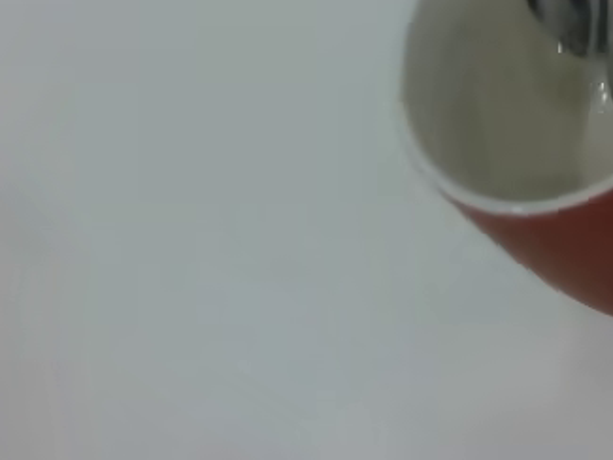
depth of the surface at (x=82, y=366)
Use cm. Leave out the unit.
42.3
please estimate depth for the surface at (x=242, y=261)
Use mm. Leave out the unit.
383
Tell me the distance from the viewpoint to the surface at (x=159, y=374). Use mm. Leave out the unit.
395
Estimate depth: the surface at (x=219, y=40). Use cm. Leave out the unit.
42.3
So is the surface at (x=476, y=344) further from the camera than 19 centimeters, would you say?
Yep
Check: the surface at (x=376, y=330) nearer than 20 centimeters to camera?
Nope
